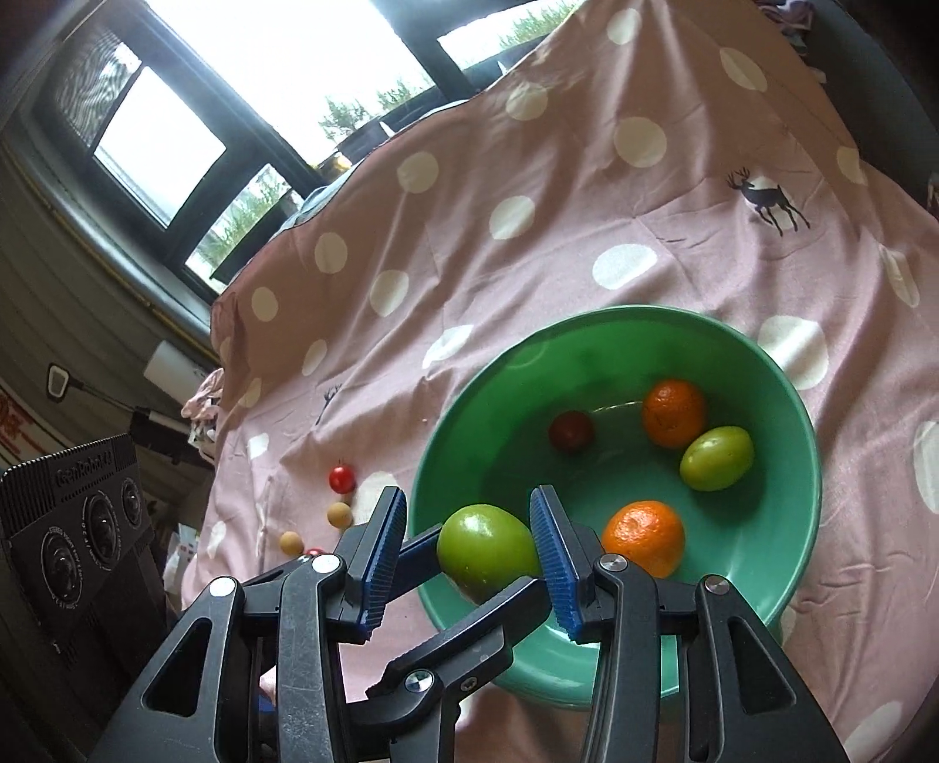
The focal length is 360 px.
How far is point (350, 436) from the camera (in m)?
0.365
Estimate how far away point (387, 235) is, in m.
0.496
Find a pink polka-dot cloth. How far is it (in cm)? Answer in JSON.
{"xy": [663, 155], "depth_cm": 30.0}
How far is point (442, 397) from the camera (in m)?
0.317
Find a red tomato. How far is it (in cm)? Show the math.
Pixel: (572, 430)
Endpoints: (550, 442), (591, 421)
Span in the image = √((591 - 550)² + (442 - 421)²) = 46 px
Real span ≈ 3.1 cm
Depth = focal length · real span / span in the image = 360 · 3.1 / 46 = 24.3 cm
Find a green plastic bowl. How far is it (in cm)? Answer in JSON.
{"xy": [751, 533], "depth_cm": 13.7}
